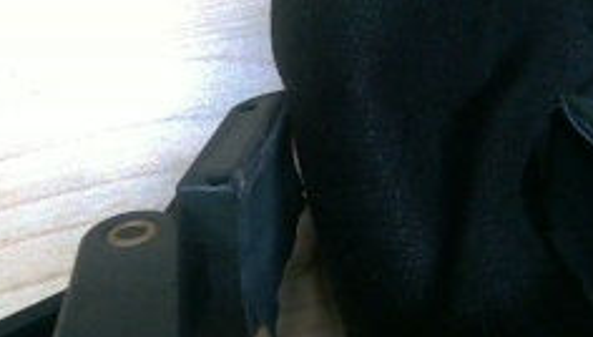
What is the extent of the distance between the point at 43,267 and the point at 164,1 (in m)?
0.064

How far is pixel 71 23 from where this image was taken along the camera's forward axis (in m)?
0.131

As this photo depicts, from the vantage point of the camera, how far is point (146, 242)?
0.236 feet

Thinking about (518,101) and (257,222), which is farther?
(518,101)

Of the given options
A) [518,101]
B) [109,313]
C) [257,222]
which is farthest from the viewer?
[518,101]

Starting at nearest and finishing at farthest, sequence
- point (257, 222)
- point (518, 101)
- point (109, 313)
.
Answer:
point (109, 313), point (257, 222), point (518, 101)

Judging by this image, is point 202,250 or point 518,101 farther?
point 518,101

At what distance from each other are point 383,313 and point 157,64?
0.078m

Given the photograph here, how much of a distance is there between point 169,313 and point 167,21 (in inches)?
3.49

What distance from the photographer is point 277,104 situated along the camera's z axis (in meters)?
0.097

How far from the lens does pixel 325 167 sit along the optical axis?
90 millimetres

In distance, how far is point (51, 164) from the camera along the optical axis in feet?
0.412

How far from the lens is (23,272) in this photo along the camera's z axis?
122mm

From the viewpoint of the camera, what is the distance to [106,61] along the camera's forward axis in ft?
0.425

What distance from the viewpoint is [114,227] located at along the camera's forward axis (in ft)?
0.248

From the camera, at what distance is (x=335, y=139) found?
3.49 inches

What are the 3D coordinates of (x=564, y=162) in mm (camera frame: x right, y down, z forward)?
(46, -1, 88)

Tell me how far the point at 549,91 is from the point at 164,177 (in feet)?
0.292

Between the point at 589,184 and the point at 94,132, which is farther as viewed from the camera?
the point at 94,132

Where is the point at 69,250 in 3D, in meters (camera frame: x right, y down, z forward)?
(-0.047, 0.017, 0.123)

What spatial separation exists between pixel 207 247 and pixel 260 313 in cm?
1.4

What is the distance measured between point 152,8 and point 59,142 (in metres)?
0.037

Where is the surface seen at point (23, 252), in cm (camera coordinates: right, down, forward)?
(-5.5, 1.7, 12.2)
